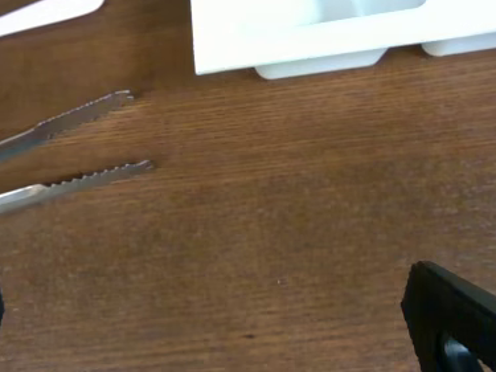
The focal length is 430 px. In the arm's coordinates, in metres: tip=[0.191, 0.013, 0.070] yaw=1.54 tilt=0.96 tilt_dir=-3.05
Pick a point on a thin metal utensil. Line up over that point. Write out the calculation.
Thin metal utensil: pixel (40, 192)
Spot straight below the gripper: (237, 319)
Offset right in the picture: about -0.091 m
Offset up in the picture: about 0.055 m
Picture right, in the arm's axes = (cos(yaw), sin(yaw)) = (cos(1.54), sin(1.54)) = (0.031, 1.000)
Picture up, in the arm's axes = (-sin(yaw), cos(yaw)) = (-1.000, 0.031)
Move = offset right * picture right + offset up * picture up = -0.091 * (0.031, 1.000) + 0.055 * (-1.000, 0.031) = (-0.058, -0.089) m
Target = tip + move = (0.191, 0.013) + (-0.058, -0.089) = (0.133, -0.076) m
Length of the move = sqrt((-0.058)^2 + (-0.089)^2) = 0.106 m
Lined up before the move (within 0.02 m)? 0.106 >= 0.02, so no
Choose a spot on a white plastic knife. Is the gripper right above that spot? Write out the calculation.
White plastic knife: pixel (76, 1)
Spot straight below the gripper: (237, 319)
Offset right in the picture: about -0.090 m
Offset up in the picture: about 0.174 m
Picture right, in the arm's axes = (cos(yaw), sin(yaw)) = (cos(1.54), sin(1.54)) = (0.031, 1.000)
Picture up, in the arm's axes = (-sin(yaw), cos(yaw)) = (-1.000, 0.031)
Move = offset right * picture right + offset up * picture up = -0.090 * (0.031, 1.000) + 0.174 * (-1.000, 0.031) = (-0.177, -0.085) m
Target = tip + move = (0.191, 0.013) + (-0.177, -0.085) = (0.014, -0.072) m
Length of the move = sqrt((-0.177)^2 + (-0.085)^2) = 0.196 m
Lined up (within 0.02 m)? 0.196 >= 0.02, so no
